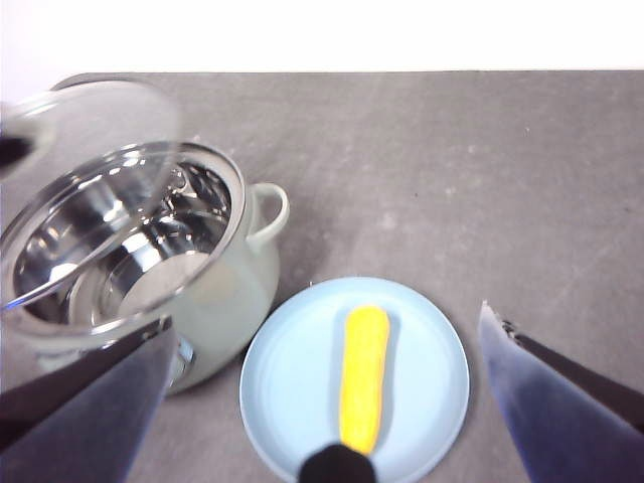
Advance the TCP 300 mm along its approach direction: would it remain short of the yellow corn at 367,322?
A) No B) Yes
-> A
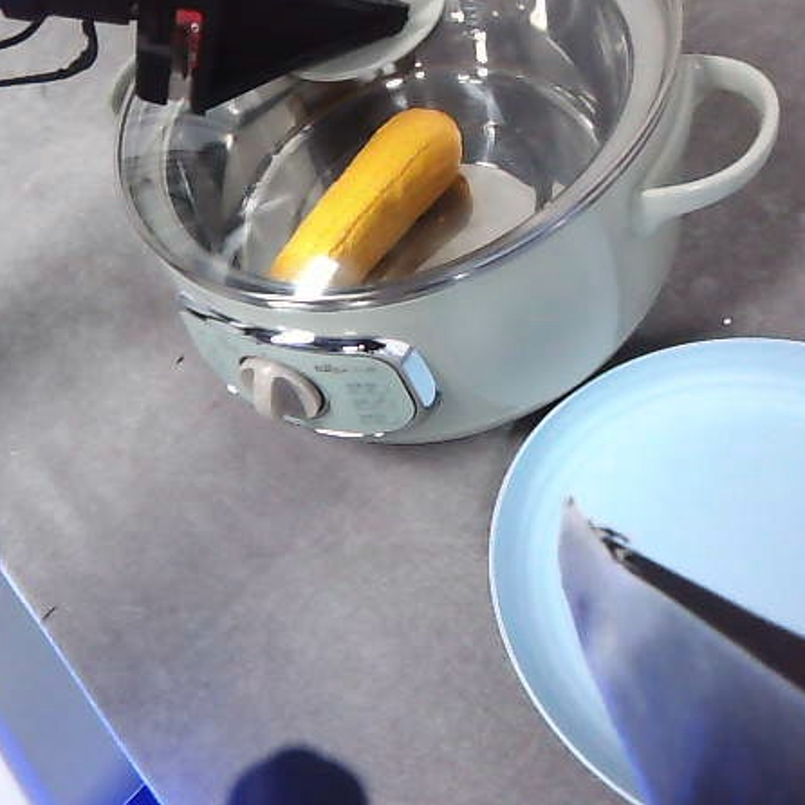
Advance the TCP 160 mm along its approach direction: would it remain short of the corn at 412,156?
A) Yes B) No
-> A
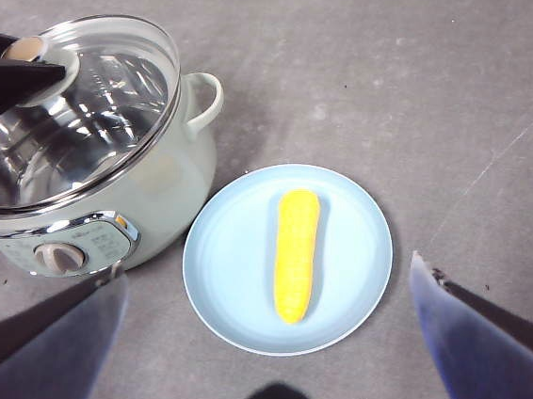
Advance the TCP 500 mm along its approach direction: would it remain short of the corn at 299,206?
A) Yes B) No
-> B
